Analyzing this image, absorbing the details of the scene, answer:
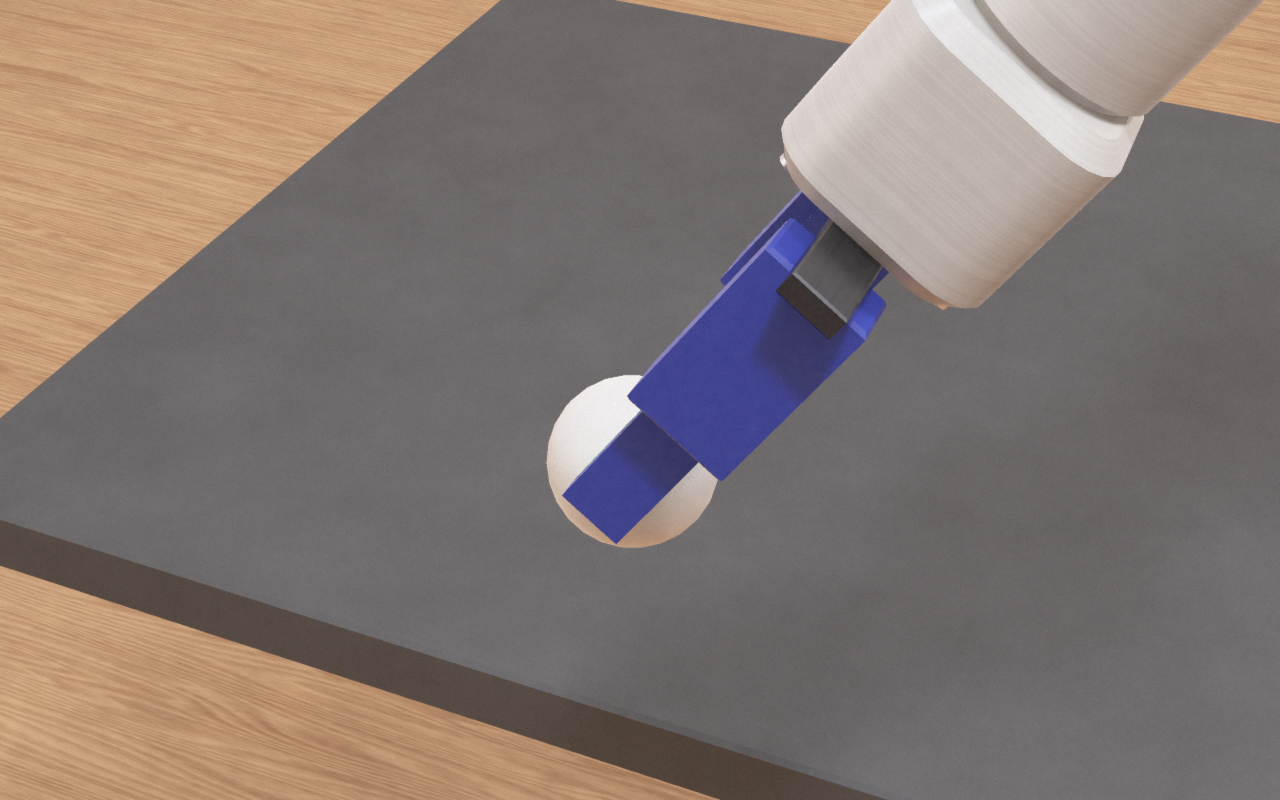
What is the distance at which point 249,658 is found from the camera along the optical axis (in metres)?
1.801

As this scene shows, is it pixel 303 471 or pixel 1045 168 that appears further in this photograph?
pixel 303 471

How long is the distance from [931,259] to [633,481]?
87 millimetres

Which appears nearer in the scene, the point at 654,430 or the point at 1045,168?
the point at 1045,168

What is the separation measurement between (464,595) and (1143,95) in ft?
1.516

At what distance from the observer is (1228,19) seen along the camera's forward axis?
396mm

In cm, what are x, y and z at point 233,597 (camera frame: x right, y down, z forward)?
(-15.6, 7.6, 82.6)

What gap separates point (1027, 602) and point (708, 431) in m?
0.399

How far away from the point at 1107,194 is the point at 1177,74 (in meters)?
0.665

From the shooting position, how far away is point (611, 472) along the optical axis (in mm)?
465

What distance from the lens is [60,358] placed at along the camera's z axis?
7.125ft

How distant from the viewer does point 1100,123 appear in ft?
1.336

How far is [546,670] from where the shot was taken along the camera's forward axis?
78.3 centimetres

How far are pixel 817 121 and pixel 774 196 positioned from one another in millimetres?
646

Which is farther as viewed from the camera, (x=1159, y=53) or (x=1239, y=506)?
(x=1239, y=506)

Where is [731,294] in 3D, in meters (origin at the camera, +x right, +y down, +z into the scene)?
(0.018, -0.021, 0.424)

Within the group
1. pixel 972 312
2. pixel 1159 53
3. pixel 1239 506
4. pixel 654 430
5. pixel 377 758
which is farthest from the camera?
pixel 377 758

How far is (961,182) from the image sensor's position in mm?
409

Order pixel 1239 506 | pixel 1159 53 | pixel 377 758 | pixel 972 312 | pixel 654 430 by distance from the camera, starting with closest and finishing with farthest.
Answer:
pixel 1159 53
pixel 654 430
pixel 1239 506
pixel 972 312
pixel 377 758

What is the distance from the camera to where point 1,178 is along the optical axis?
2476 millimetres

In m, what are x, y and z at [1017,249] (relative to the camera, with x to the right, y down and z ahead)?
(0.073, -0.029, 0.415)

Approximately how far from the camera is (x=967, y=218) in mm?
411

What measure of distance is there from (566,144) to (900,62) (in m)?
0.712
